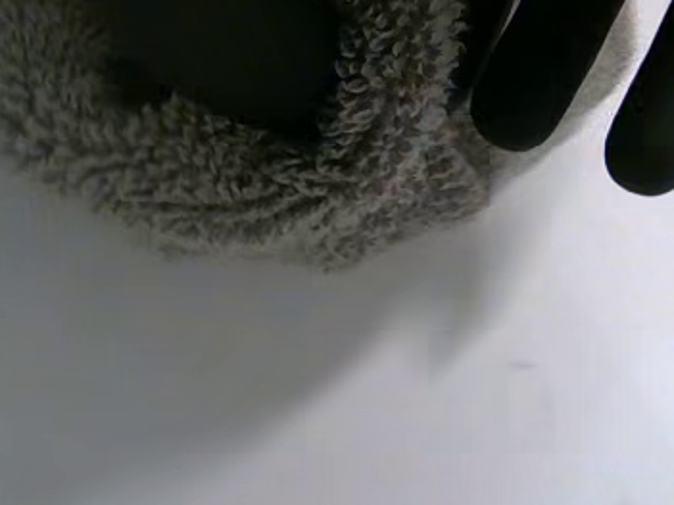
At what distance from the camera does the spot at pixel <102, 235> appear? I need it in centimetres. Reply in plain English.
13.9 centimetres.
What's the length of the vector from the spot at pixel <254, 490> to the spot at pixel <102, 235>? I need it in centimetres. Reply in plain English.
Somewhere around 5.1 centimetres.
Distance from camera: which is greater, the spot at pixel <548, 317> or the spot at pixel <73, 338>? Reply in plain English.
My answer is the spot at pixel <548, 317>.
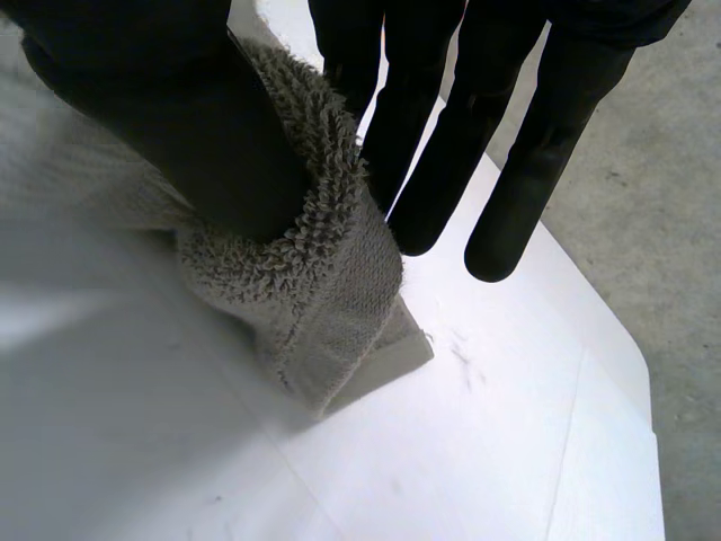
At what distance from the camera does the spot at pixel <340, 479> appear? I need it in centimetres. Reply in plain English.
20.4 centimetres.
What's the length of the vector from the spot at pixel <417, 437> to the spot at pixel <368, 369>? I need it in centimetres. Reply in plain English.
Somewhere around 4.6 centimetres.
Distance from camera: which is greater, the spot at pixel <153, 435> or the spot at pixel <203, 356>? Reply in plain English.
My answer is the spot at pixel <203, 356>.
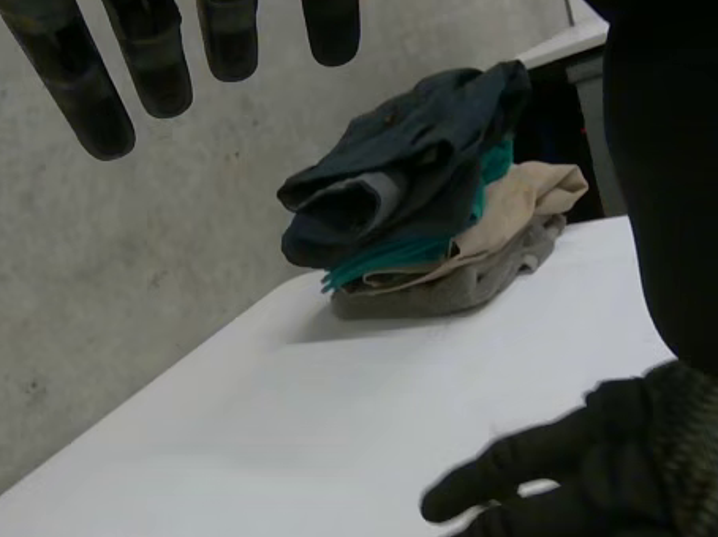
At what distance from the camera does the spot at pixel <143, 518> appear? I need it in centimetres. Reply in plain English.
46.5 centimetres.
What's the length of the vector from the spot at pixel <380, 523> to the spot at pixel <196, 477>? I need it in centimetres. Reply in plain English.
Somewhere around 19.3 centimetres.
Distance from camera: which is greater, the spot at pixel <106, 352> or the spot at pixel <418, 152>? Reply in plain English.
My answer is the spot at pixel <106, 352>.
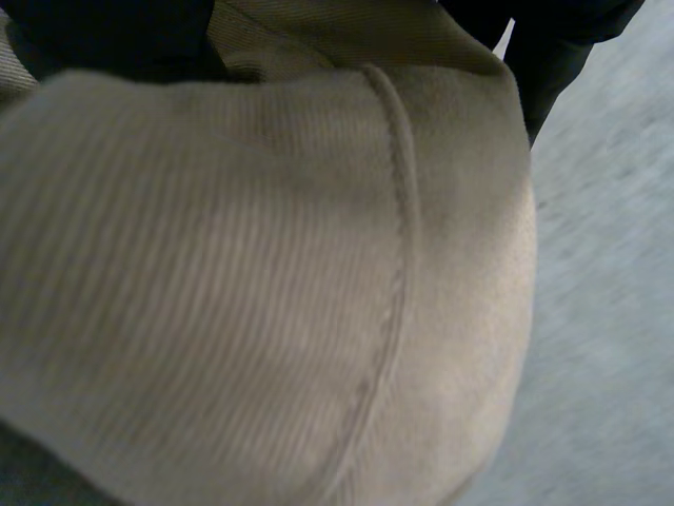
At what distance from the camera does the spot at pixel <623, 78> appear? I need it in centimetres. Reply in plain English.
49.9 centimetres.
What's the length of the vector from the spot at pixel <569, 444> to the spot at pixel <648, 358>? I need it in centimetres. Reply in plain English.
Somewhere around 13.6 centimetres.
